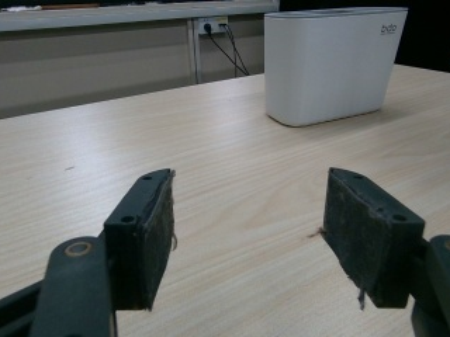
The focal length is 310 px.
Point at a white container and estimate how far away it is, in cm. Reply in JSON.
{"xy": [331, 45], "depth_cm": 29.9}
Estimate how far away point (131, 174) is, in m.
0.261
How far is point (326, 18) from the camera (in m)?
0.282
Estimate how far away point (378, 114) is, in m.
0.368
